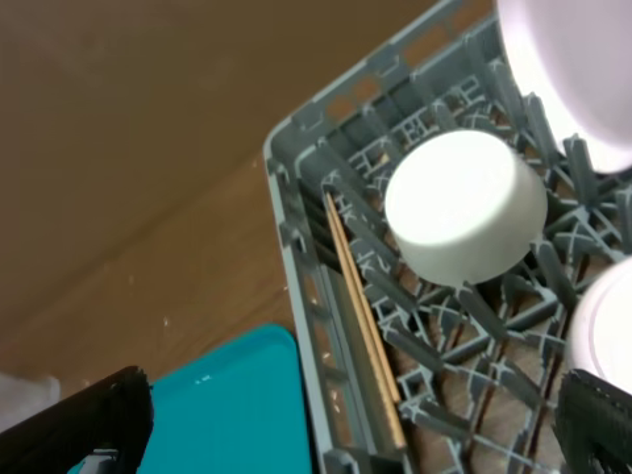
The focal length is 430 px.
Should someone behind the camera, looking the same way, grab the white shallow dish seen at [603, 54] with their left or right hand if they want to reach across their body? left
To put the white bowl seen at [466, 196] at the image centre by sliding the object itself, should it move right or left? left
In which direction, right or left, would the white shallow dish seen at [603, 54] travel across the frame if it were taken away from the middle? right
